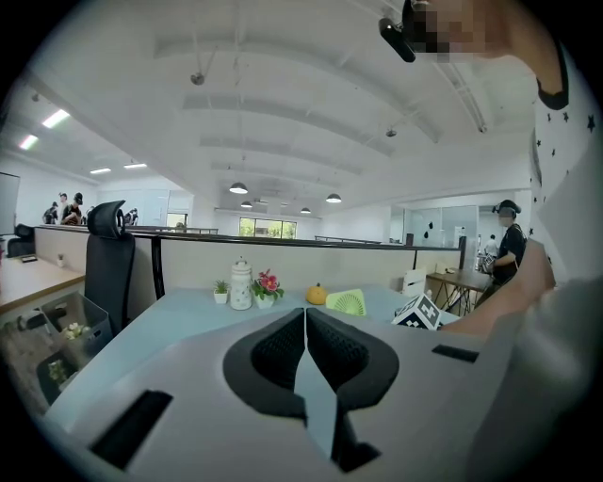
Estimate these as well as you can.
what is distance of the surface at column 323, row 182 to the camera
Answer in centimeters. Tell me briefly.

Looks like 569cm.

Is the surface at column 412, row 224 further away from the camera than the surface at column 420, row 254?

Yes

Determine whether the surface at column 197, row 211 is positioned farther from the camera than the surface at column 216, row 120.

Yes

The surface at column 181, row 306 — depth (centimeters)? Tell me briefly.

Somewhere near 41cm.

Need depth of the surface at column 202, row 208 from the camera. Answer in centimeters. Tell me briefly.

476cm from the camera.

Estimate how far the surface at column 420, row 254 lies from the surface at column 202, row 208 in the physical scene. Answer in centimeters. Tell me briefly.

My estimate is 633cm.

